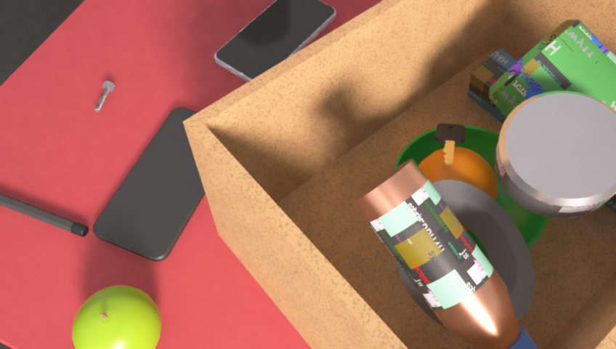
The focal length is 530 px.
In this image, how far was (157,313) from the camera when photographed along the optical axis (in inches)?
16.19

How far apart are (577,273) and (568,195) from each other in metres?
0.16

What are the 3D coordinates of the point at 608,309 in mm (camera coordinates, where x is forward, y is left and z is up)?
(333, -187, -84)

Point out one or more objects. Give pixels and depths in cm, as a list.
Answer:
- phone [155,195]: 49.5 cm
- bolt [107,89]: 56.1 cm
- bottle [442,259]: 29.5 cm

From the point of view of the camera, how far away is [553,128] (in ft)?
1.19

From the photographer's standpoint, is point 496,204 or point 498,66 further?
point 498,66

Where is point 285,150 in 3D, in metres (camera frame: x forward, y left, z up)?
(0.438, 0.018, 0.020)

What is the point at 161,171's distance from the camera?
0.51 meters

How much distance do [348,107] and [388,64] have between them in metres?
0.05

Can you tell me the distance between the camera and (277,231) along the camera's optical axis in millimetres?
305

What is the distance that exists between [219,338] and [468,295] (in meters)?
0.22

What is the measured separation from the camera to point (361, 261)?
46.9 centimetres

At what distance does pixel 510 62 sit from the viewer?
20.37 inches

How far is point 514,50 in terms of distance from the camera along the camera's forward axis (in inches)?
22.89

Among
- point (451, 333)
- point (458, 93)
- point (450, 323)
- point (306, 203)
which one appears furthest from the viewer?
point (458, 93)

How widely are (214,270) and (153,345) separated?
0.279ft

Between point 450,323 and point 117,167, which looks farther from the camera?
point 117,167

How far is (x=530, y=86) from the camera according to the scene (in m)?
0.41
